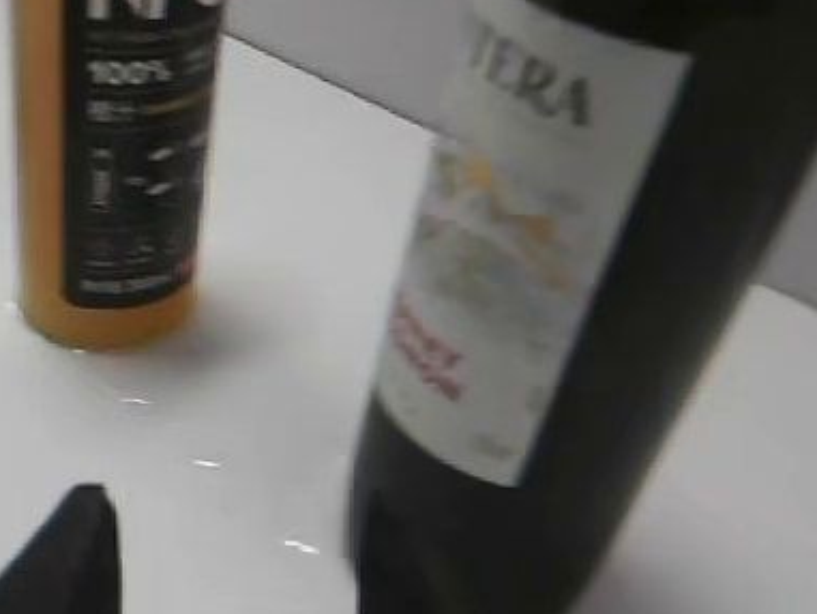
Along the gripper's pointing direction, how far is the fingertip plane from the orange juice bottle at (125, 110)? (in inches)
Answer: 5.6 in from the fingertips.
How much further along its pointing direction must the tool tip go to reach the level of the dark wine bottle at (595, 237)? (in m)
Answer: Still 0.051 m.
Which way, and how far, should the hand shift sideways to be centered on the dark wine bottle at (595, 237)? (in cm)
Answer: 5.4 cm right, roughly.
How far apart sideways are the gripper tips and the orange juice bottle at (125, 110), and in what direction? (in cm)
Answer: 2.5 cm left, approximately.
